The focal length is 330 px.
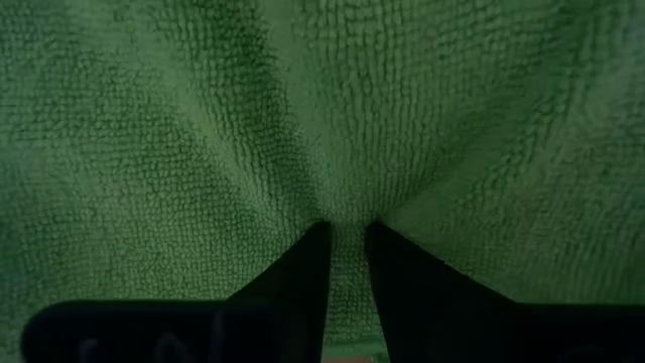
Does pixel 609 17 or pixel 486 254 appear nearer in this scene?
pixel 609 17

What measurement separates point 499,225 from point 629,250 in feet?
0.14

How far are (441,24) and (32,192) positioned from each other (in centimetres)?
12.4

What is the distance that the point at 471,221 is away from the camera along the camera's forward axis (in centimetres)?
10.0

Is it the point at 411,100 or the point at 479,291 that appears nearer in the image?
the point at 479,291

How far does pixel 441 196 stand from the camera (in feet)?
0.32

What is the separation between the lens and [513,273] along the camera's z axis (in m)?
0.11

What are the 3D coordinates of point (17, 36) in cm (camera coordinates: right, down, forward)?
(-7.8, -3.8, 8.3)

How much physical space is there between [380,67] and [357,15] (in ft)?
0.04

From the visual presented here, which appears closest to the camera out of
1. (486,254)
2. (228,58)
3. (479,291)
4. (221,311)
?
(221,311)

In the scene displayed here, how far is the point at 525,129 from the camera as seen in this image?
8.9 cm

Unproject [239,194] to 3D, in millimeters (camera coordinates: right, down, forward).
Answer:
(-26, 3, 99)

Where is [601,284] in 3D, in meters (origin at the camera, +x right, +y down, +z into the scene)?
(0.091, 0.033, 0.106)

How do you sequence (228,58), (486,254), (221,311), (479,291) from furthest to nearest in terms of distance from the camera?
(486,254) > (228,58) > (479,291) > (221,311)

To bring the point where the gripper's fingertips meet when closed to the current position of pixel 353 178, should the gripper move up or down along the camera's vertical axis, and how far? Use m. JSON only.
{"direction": "up", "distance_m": 0.021}

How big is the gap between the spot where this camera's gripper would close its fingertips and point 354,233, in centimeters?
0.7

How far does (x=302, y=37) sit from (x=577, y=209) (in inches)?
3.73

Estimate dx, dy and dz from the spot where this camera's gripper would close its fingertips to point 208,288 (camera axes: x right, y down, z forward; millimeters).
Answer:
(-50, 16, 1)

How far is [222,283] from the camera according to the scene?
11.0 cm

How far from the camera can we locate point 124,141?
9.2cm

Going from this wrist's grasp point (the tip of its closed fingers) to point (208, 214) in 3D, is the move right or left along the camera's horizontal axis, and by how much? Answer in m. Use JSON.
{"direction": "left", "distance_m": 0.046}

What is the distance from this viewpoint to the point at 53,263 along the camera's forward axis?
104 mm

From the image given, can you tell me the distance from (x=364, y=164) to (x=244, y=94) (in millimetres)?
38

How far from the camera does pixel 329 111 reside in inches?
3.44

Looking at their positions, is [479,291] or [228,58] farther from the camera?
[228,58]

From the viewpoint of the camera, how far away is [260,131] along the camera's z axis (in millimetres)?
91
